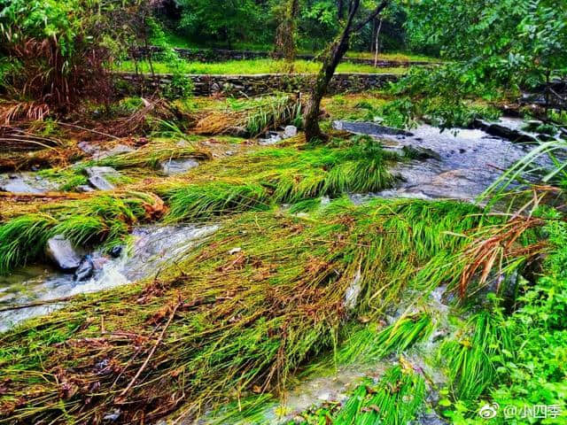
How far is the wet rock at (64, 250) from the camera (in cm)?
300.8
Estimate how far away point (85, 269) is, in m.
2.939
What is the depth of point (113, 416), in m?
1.701
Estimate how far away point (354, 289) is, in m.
2.494
